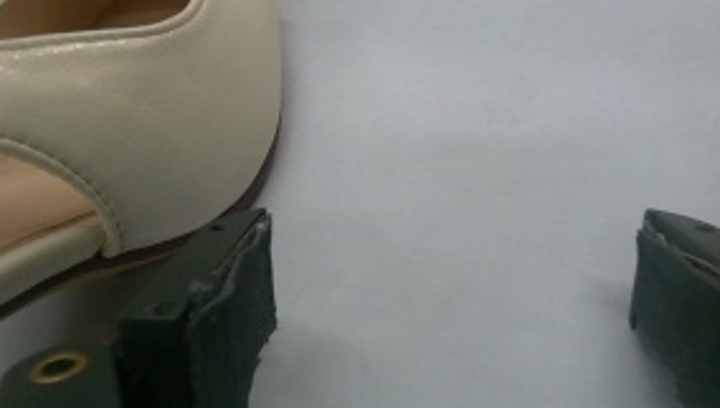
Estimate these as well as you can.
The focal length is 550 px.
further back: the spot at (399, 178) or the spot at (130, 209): The spot at (399, 178)
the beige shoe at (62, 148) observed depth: 0.092 m
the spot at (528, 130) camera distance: 0.136 m
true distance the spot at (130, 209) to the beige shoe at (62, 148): 0.019 m
